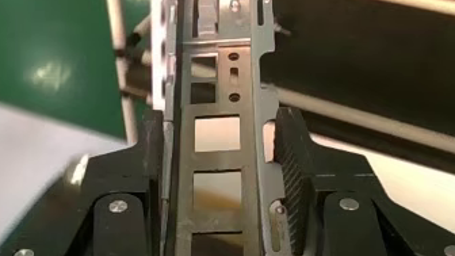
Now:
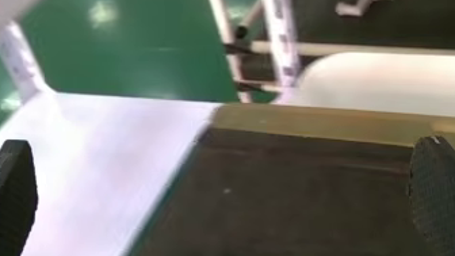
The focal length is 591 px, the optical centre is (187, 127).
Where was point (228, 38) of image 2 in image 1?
[119, 43]
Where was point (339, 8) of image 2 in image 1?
hidden
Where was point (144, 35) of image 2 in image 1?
[36, 11]
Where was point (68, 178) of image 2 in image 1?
out of view
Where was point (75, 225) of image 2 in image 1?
out of view
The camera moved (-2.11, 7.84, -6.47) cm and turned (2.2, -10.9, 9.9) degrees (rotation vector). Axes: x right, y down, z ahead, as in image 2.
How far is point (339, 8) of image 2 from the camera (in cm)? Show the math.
Match in image 1: hidden, so can't triangulate
Depth by eye: about 143.7 cm
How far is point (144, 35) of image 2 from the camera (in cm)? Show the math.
Match in image 1: (36, 11)
Lens distortion: small
Corrected for the turn = (36, 11) rotated by (-2.2, 10.9, -9.9) degrees = (137, 55)
Shift in y = 55 - 35 = 20 px
Pixels from centre = 55 - 127 = -72 px
Depth = (focal length * move down - pixels from centre * move ahead) / shift = (591 * 7.84 - (-72) * (-6.47)) / 20 = (4633.44 - 465.84) / 20 = 4167.6 / 20 = 208.4 cm
